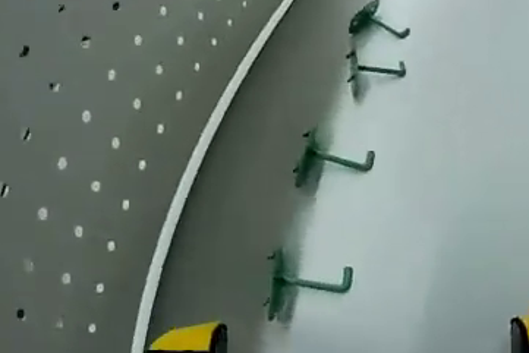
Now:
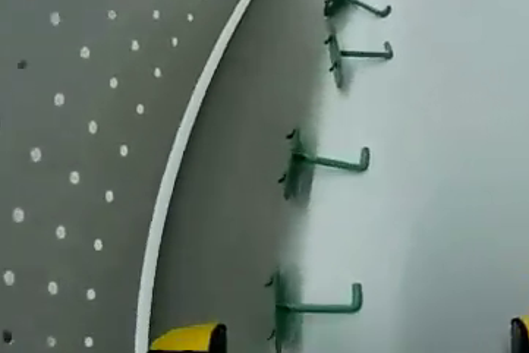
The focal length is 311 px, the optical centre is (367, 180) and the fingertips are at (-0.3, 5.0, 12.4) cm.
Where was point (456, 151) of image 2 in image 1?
[455, 160]
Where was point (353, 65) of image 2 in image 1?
[370, 78]
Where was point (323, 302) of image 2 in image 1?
[317, 279]
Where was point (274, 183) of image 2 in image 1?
[289, 172]
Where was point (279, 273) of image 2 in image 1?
[281, 250]
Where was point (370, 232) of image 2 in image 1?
[367, 223]
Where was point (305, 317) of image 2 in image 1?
[299, 290]
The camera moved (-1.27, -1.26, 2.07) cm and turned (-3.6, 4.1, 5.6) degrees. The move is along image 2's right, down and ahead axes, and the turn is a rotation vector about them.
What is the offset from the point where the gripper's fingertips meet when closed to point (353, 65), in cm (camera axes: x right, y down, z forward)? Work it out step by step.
In image 1: (370, 78)
Lens distortion: small
Corrected for the turn = (370, 78) rotated by (3.6, -4.1, -5.6) degrees = (336, 57)
Disparity in x = 336 - 353 = -17 px
Pixels from centre = 336 - 367 = -31 px
Depth = (focal length · move right - pixels from centre · move ahead) / disparity = (311 · (-1.27) - (-31) · 2.07) / (-17) = (-394.97 - (-64.17)) / (-17) = -330.8 / (-17) = 19.5 cm
Right of the camera ≈ -0.9 cm
Down from the camera ≈ -7.6 cm
Offset = (right, down, depth) - fingertips = (-0.9, -7.6, 19.5) - (-0.3, 5.0, 12.4) = (-0.6, -12.6, 7.1) cm
Is that point where the fingertips would close? no
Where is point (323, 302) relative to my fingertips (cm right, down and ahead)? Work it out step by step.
In image 1: (317, 279)
Lens distortion: small
Corrected for the turn = (317, 279) rotated by (3.6, -4.1, -5.6) degrees = (304, 264)
Disparity in y = 264 - 302 = -38 px
Pixels from centre = 264 - 180 = 84 px
Depth = (focal length · move down - pixels from centre · move ahead) / disparity = (311 · (-1.26) - 84 · 2.07) / (-38) = (-391.86 - 173.88) / (-38) = -565.74 / (-38) = 14.9 cm
Right of the camera ≈ -2.3 cm
Down from the camera ≈ 6.2 cm
Offset = (right, down, depth) - fingertips = (-2.3, 6.2, 14.9) - (-0.3, 5.0, 12.4) = (-2.0, 1.2, 2.5) cm
Is that point where the fingertips would close? no
